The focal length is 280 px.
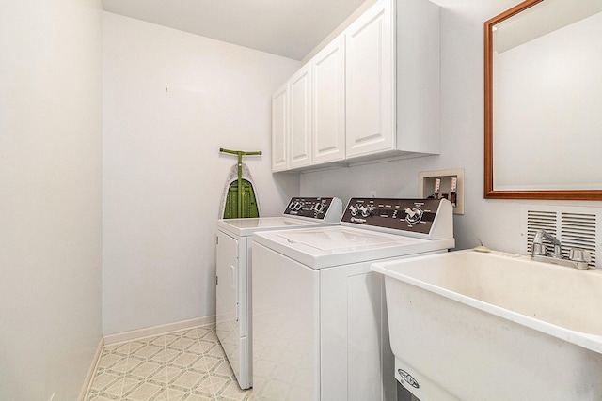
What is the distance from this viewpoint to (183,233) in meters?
2.50

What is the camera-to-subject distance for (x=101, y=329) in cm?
216

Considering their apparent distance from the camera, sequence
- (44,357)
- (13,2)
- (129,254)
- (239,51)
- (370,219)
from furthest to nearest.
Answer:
(239,51) → (129,254) → (370,219) → (44,357) → (13,2)

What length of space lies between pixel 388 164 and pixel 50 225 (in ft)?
6.02

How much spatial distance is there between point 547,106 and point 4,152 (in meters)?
1.93

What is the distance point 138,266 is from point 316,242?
6.02ft

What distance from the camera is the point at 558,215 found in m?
1.09

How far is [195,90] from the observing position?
2541 millimetres

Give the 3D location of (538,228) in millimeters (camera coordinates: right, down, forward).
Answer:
(988, 117, 1146)

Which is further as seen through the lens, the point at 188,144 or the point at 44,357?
the point at 188,144

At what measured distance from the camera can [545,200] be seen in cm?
113

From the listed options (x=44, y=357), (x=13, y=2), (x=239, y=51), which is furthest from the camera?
(x=239, y=51)

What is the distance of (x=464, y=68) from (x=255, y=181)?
1981 millimetres

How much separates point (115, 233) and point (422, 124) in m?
2.40

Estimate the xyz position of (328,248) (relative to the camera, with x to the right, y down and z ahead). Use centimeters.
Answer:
(11, 19, 112)

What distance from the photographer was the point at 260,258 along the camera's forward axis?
1420 millimetres

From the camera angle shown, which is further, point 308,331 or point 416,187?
point 416,187

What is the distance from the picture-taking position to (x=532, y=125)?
1186 mm

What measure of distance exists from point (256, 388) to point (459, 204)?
4.83 ft

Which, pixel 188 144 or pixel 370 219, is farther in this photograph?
pixel 188 144

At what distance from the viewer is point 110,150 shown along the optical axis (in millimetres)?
2229

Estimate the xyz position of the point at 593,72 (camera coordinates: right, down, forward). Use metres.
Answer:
(1.08, -0.47, 1.02)

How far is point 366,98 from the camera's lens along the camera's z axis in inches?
62.0
